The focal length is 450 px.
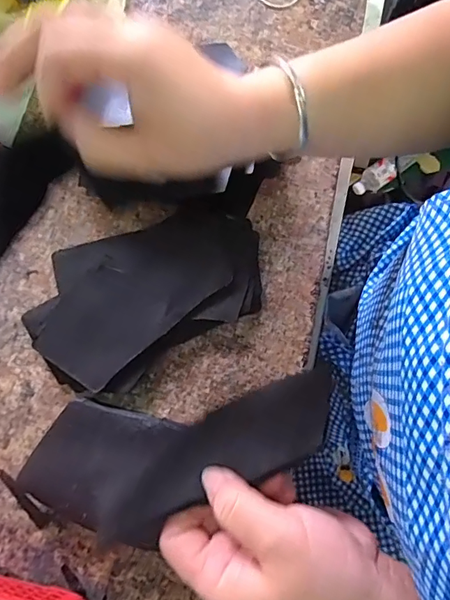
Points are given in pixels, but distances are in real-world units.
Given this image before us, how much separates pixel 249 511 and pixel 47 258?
0.280 meters

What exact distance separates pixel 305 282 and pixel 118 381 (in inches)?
6.54

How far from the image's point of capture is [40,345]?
379 millimetres

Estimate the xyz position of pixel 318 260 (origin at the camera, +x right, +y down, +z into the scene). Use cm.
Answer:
(8.1, -3.5, 37.2)

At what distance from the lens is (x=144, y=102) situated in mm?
225

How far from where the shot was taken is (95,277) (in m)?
0.381

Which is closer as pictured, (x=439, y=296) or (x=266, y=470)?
(x=439, y=296)

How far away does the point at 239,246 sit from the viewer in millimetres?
374

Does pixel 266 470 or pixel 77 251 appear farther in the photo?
pixel 77 251

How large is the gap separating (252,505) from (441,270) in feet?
0.468

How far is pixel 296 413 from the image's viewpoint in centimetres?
26.9

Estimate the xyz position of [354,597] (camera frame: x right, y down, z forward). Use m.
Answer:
(0.061, 0.135, 0.212)

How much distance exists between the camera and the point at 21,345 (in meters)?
0.397

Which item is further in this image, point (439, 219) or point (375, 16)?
point (375, 16)

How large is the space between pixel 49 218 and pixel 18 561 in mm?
264

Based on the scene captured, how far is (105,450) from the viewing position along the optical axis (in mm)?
348

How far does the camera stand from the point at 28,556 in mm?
364

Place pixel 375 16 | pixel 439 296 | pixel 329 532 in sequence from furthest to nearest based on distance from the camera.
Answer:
pixel 375 16, pixel 329 532, pixel 439 296

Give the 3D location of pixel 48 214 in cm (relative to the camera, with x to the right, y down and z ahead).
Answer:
(-15.0, -7.7, 41.8)

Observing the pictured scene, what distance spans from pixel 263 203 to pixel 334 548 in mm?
265

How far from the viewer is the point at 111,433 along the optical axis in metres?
0.351

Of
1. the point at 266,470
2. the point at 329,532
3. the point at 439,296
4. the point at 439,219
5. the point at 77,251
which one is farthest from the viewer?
the point at 77,251

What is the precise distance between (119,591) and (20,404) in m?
0.155
